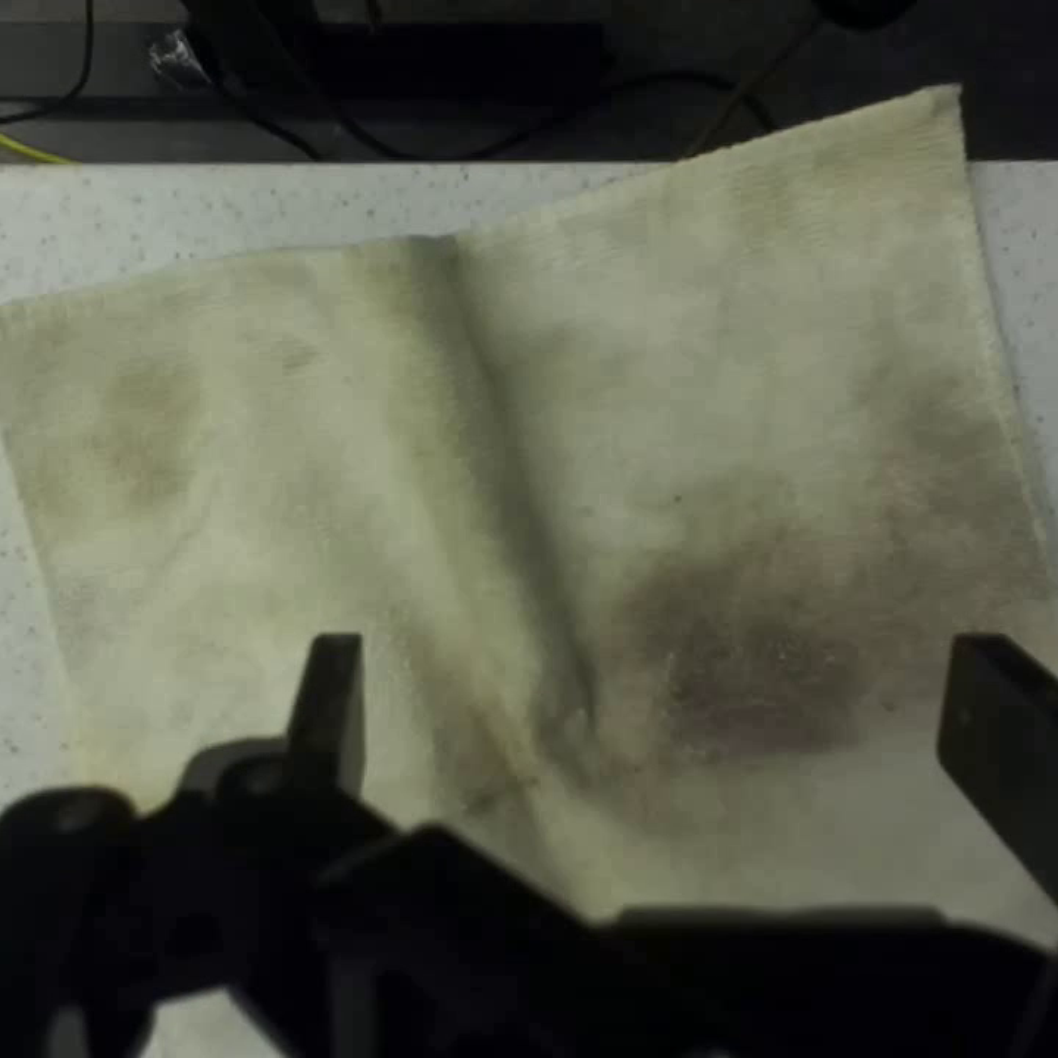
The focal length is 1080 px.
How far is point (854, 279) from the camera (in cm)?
27.9
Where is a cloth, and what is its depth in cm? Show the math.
Pixel: (588, 445)
Edge pixels: (74, 727), (1032, 504)
Size in the image = sqrt((1032 - 74)^2 + (727 - 504)^2) = 984 px
Physical size ≈ 26.5 cm
Distance = focal length * physical size / size in the image = 1080 * 26.5 / 984 = 29.1 cm
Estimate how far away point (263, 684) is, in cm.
29.6
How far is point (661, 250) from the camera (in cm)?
27.9
